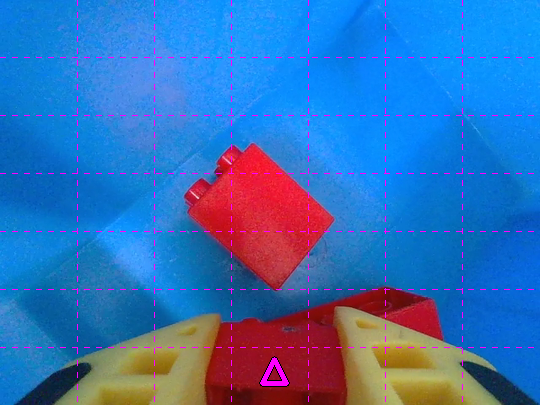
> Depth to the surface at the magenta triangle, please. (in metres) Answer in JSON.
{"value_m": 0.068}
